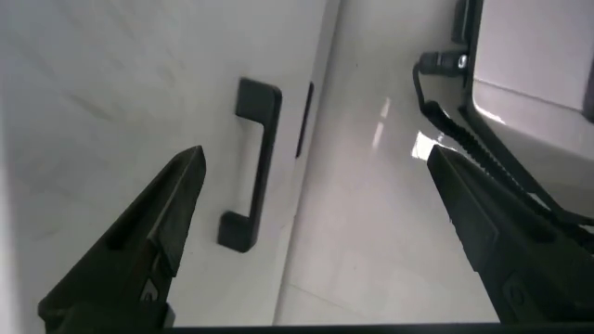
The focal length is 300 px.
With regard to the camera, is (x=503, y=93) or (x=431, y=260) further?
(x=431, y=260)

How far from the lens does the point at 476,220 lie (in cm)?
9.1

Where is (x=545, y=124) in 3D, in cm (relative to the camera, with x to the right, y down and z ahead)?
(26.4, -4.7, 31.3)

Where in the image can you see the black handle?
(264, 163)

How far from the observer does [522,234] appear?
0.077 meters

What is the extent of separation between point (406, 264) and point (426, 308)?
8.3 cm

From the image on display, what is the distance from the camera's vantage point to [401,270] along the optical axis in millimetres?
595

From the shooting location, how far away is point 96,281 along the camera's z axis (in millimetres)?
66

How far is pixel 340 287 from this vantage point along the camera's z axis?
655mm

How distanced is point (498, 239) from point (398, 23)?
1.851ft

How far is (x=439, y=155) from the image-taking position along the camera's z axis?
11.5 centimetres

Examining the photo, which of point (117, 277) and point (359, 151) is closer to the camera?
point (117, 277)

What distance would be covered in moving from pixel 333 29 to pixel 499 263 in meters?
0.420

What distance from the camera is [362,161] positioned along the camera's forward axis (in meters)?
0.647

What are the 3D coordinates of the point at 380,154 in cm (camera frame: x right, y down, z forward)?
(18.2, -3.2, 64.2)

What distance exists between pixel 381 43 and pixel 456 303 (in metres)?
0.486

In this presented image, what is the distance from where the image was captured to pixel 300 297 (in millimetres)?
665

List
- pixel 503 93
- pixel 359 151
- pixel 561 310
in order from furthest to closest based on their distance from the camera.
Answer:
pixel 359 151, pixel 503 93, pixel 561 310
